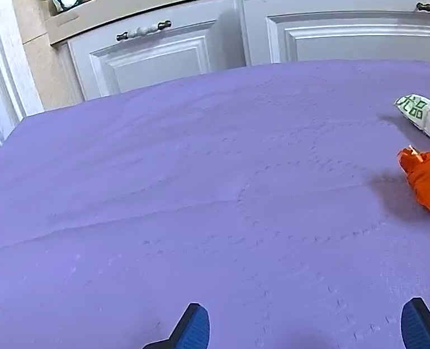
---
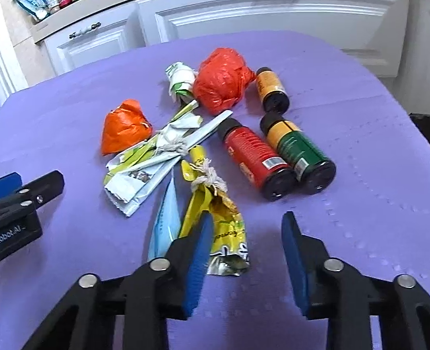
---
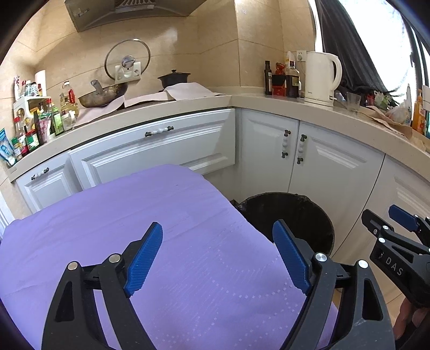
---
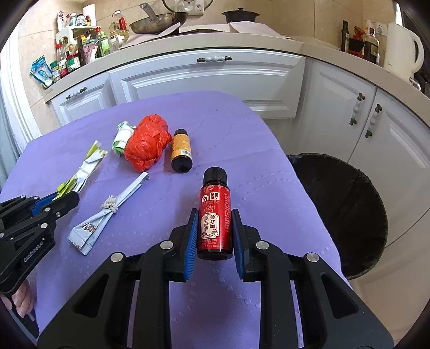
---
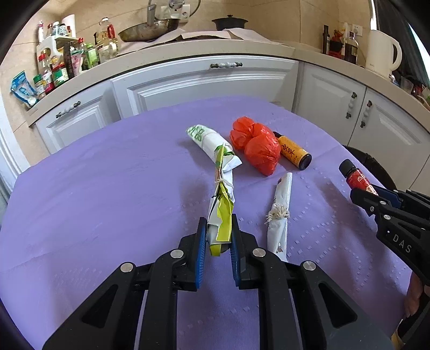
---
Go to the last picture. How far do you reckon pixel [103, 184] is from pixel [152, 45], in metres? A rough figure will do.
0.53 meters.
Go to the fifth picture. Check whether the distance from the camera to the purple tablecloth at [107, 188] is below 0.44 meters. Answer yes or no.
Yes.
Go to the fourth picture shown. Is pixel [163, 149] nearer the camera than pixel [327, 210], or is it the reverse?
Pixel [163, 149].
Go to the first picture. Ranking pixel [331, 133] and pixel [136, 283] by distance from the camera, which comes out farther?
Pixel [331, 133].
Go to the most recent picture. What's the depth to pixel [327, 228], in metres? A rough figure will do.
0.13 meters.
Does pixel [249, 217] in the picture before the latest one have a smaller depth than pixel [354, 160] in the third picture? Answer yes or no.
Yes.
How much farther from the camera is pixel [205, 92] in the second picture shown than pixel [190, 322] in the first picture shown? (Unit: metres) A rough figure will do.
0.09 meters.
